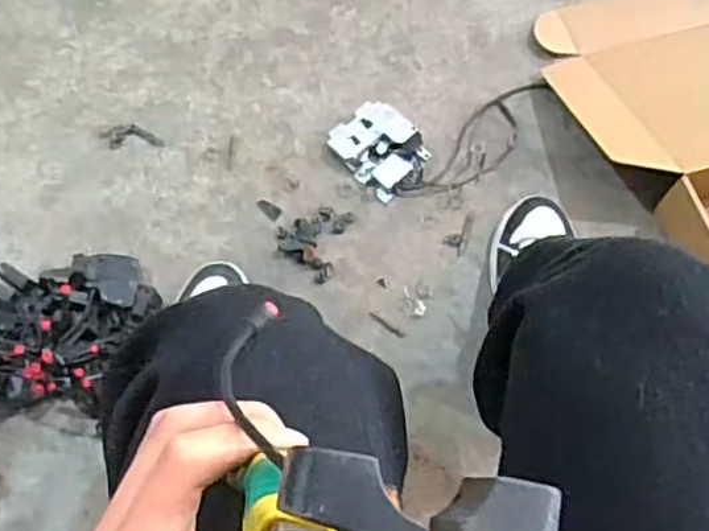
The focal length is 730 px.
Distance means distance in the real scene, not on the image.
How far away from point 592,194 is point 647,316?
676mm

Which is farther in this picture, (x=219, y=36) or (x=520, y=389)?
(x=219, y=36)

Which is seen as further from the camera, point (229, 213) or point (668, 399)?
point (229, 213)

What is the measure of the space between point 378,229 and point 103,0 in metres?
0.54

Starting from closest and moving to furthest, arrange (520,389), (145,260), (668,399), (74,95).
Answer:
(668,399), (520,389), (145,260), (74,95)

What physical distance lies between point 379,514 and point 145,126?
0.93 metres

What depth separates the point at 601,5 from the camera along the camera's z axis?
1.11 metres

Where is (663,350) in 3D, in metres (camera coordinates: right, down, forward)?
(0.134, 0.037, 0.325)

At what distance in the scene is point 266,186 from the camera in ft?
3.12

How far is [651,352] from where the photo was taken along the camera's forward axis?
32.5 cm

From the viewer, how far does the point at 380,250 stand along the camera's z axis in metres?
0.92

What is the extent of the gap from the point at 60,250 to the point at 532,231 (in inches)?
22.80

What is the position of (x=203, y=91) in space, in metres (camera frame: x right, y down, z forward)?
(-0.207, -0.237, 1.002)

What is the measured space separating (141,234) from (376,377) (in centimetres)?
63.7

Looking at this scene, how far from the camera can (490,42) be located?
3.430 ft

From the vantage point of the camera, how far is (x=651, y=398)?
1.050ft

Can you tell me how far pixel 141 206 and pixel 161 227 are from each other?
0.04 meters

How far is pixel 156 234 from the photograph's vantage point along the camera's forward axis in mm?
920

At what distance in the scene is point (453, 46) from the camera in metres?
1.04

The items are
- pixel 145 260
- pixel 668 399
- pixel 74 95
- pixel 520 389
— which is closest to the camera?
pixel 668 399

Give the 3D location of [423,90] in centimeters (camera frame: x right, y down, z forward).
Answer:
(9.3, -24.0, 101.8)

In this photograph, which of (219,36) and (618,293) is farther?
(219,36)

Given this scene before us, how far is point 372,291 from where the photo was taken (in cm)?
90.1
